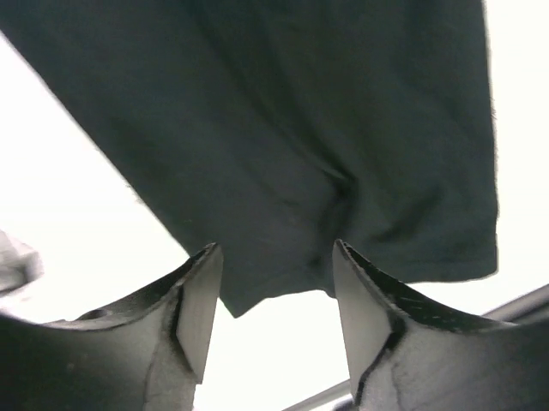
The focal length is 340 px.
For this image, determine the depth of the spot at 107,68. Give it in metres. about 0.192 metres
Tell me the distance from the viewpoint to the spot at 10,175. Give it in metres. about 0.250 metres
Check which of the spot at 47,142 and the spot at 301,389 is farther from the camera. the spot at 301,389
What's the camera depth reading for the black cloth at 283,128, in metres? about 0.202 metres
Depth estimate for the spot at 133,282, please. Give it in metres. about 0.311 metres
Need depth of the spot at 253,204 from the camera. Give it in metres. about 0.238 metres
